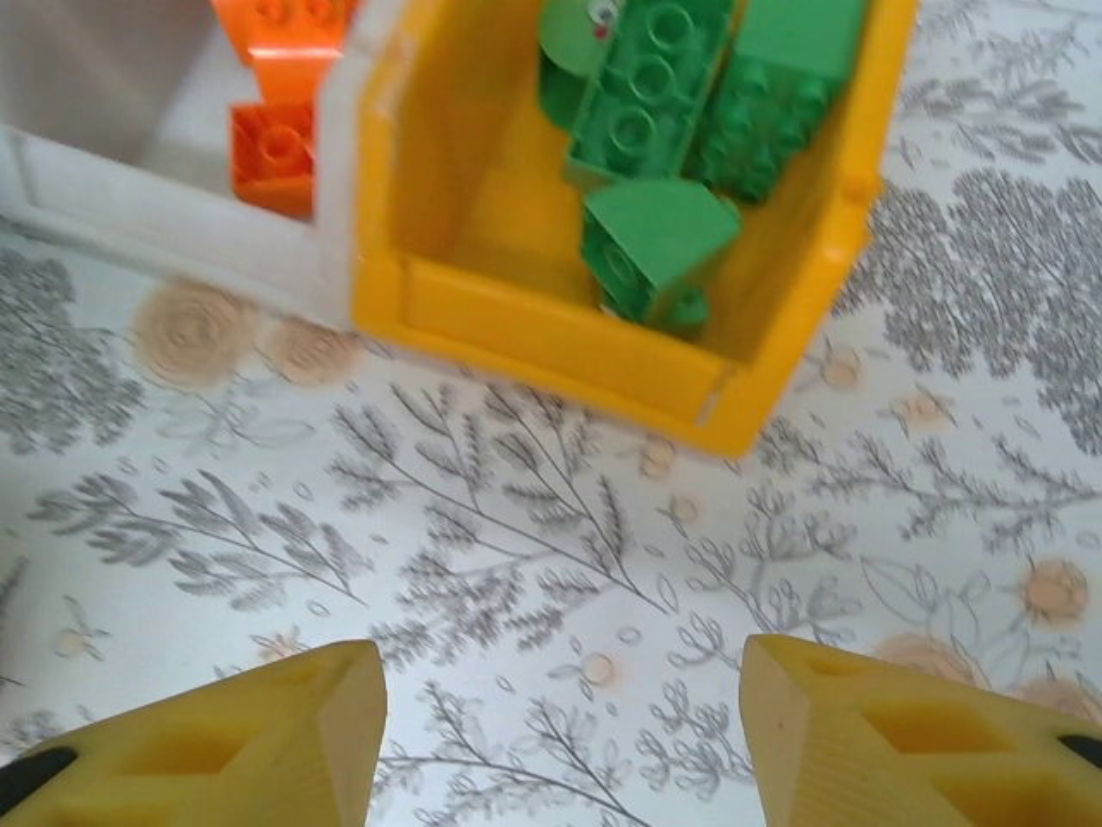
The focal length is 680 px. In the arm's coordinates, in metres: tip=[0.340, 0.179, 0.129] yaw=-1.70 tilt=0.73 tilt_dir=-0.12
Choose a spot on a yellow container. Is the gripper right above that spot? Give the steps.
Yellow container: pixel (567, 355)
Where the gripper would land: (563, 641)
Error right in the image: about 0.002 m
Error up in the image: about 0.076 m
Image right, in the arm's axes = (cos(yaw), sin(yaw)) = (cos(-1.70), sin(-1.70)) = (-0.129, -0.992)
Image up, in the arm's axes = (-sin(yaw), cos(yaw)) = (0.992, -0.129)
Move = error right * image right + error up * image up = 0.002 * (-0.129, -0.992) + 0.076 * (0.992, -0.129) = (0.075, -0.012) m
Goal = tip + move = (0.340, 0.179) + (0.075, -0.012) = (0.415, 0.167) m
Distance to move = sqrt(0.075^2 + (-0.012)^2) = 0.076 m
Lined up (within 0.02 m)? 0.076 >= 0.02, so no
